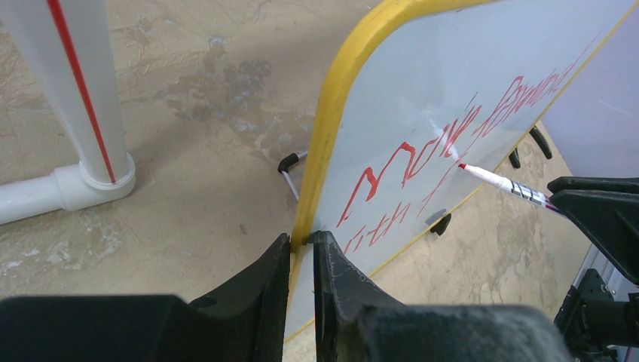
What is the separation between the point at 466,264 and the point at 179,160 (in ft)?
1.24

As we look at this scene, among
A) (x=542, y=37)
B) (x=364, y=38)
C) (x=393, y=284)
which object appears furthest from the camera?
(x=393, y=284)

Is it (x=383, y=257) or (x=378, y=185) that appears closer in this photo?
(x=378, y=185)

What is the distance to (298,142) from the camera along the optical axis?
1.188 feet

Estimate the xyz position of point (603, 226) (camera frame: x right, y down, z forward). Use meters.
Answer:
(0.199, 0.031, 0.228)

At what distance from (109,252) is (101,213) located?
3.2 centimetres

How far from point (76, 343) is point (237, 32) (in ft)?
1.28

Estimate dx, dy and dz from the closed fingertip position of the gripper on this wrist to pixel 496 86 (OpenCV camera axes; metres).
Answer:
(0.100, -0.076, 0.023)

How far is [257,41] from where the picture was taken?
0.38m

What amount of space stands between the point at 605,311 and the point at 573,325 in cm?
5.4

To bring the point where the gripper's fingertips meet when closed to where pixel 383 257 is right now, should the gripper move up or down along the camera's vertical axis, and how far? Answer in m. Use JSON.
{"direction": "down", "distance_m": 0.045}

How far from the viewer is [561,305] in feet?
1.67

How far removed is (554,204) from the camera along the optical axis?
237mm

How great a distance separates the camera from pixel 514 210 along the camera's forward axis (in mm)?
521

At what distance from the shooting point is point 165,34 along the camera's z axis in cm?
32.5

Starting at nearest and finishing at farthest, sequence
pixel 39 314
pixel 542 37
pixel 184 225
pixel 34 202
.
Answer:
pixel 39 314, pixel 542 37, pixel 34 202, pixel 184 225

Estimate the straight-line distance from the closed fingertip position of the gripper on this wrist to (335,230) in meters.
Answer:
0.01

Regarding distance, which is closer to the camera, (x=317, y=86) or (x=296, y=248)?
(x=296, y=248)

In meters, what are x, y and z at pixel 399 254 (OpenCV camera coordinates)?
(0.090, 0.084, 0.386)

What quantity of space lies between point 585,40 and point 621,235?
0.474 ft

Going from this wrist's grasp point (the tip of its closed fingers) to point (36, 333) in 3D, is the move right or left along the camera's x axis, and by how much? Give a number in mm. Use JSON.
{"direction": "left", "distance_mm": 20}

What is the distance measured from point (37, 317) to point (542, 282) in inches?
24.32

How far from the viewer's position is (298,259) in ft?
0.48

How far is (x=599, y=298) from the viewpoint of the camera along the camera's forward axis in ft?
1.76

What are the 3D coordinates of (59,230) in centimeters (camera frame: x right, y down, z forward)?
(-20.0, 3.5, 24.1)

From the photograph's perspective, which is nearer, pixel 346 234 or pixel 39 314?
pixel 39 314

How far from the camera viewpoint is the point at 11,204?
0.21 metres
